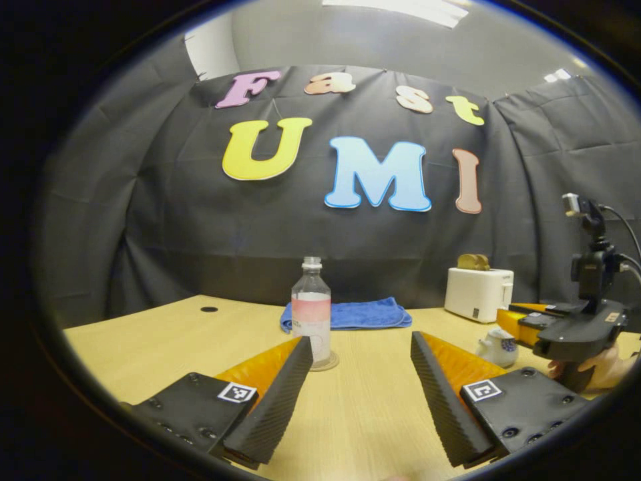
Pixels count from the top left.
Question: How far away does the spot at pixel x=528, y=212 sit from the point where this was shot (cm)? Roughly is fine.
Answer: 62 cm.

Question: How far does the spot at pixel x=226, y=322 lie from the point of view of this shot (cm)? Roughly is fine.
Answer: 52 cm.

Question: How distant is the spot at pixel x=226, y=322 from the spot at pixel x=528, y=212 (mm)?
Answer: 1277 mm.

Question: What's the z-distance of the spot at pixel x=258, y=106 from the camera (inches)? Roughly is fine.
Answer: 31 in.

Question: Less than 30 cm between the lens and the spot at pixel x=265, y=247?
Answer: No.

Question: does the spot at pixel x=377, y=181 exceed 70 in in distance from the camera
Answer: No.

